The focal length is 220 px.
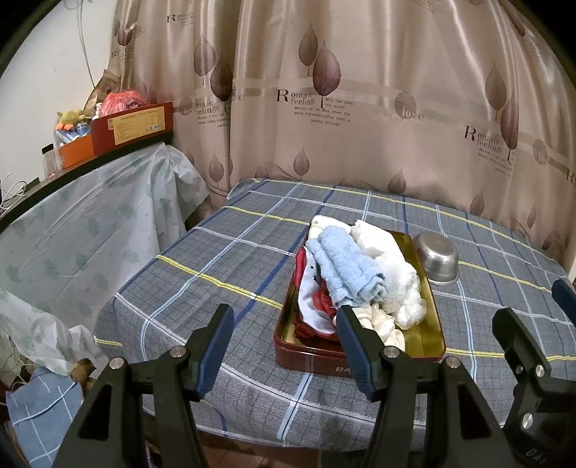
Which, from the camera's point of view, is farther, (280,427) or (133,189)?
(133,189)

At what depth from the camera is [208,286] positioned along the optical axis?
306 millimetres

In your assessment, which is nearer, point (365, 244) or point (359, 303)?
point (359, 303)

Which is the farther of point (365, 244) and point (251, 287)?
point (251, 287)

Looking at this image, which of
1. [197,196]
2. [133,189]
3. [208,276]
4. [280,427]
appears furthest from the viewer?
[197,196]

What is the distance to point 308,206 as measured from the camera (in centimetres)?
52.3

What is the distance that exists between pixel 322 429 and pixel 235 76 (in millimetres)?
727

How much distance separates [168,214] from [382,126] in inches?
31.46

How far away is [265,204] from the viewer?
0.536 metres

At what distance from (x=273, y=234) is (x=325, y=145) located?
328 millimetres

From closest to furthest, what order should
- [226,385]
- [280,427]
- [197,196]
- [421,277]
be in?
[280,427] → [226,385] → [421,277] → [197,196]

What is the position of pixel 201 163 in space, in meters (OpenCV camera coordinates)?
(-0.329, -0.337, 0.789)

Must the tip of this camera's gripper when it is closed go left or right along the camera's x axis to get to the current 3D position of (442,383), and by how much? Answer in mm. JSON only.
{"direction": "right", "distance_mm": 57}

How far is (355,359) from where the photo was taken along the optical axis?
0.081 metres

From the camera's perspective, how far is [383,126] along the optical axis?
0.462m

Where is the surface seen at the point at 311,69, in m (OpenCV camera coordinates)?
(0.076, -0.485, 0.449)

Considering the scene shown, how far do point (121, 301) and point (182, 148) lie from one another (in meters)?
0.724

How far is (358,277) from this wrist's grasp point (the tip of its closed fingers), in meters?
0.112

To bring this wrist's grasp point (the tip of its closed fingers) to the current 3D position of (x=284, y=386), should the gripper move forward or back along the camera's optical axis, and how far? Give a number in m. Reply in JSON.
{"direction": "forward", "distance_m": 0.059}

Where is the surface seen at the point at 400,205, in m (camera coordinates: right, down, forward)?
(0.318, -0.118, 0.533)

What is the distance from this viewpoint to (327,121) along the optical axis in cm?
51.5

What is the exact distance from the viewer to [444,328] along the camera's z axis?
0.755 ft

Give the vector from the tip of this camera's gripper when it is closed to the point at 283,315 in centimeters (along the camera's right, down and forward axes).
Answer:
(-0.1, 3.4, 8.7)

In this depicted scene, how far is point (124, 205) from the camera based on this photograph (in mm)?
612

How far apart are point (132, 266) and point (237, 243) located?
1.807 ft

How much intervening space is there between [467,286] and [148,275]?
55.3cm

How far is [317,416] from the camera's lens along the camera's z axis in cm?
16.1
